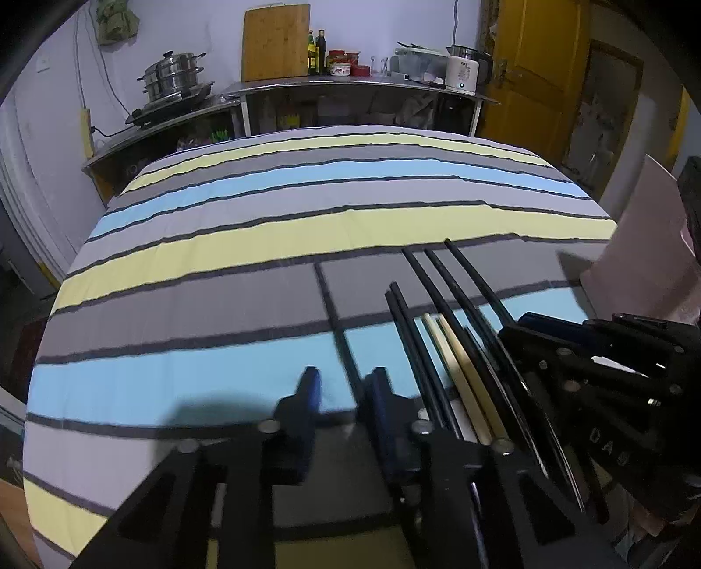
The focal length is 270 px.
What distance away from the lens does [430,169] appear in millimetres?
263

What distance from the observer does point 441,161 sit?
0.925ft

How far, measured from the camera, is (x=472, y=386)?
0.403ft

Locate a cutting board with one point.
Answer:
[275,42]

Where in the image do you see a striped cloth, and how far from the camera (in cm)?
(306, 228), 19.2 cm

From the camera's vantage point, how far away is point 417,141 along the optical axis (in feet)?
1.064

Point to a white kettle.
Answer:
(462, 72)

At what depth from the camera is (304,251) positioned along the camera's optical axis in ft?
0.582

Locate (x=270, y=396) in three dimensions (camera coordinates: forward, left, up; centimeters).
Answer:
(12.0, 3.7, -4.3)

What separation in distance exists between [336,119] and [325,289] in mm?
1321

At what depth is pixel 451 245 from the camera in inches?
7.27

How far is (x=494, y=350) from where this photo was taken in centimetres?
13.5

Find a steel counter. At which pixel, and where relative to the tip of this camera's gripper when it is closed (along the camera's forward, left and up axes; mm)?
(350,79), offset (667, -14, 950)

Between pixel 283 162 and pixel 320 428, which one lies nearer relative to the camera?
pixel 320 428

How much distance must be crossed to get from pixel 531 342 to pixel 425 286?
7.3cm

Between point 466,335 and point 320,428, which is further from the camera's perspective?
point 466,335

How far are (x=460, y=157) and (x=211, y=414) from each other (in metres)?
0.386

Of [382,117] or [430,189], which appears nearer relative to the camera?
[430,189]

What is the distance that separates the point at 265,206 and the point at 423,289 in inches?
5.80

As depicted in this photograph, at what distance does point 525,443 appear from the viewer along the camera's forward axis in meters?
0.102

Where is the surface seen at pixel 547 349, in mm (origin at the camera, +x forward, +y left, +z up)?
(104, -98, -22)

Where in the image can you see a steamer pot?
(173, 74)
